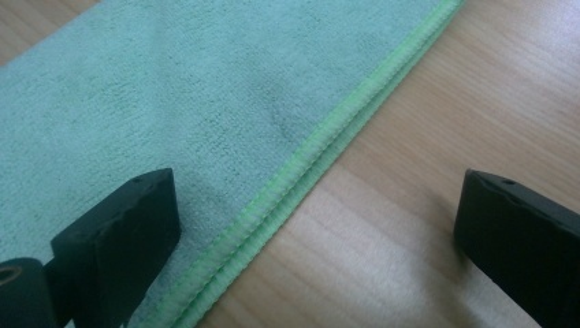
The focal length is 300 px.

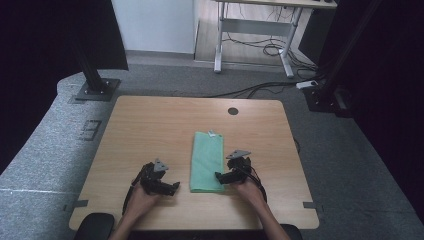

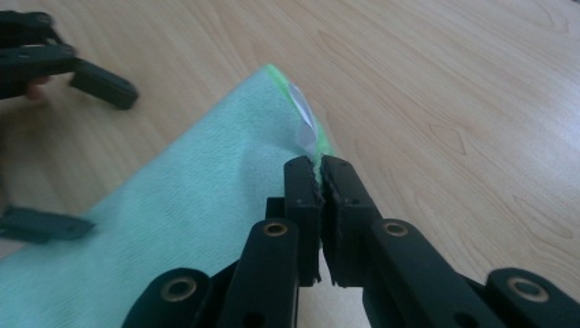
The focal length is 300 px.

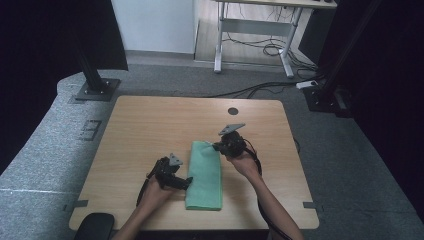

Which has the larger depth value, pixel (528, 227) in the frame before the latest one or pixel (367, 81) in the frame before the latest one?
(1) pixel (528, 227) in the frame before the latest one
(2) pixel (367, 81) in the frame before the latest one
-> (2)
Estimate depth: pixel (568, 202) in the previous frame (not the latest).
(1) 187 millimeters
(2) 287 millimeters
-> (1)
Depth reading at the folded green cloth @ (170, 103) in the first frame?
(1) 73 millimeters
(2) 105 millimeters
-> (2)
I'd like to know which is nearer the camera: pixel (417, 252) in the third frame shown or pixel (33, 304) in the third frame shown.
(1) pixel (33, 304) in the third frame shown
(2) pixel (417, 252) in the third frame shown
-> (2)
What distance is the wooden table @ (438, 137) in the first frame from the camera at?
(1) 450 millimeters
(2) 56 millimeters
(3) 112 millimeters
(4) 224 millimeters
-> (3)
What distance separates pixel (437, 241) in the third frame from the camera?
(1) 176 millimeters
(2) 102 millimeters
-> (1)
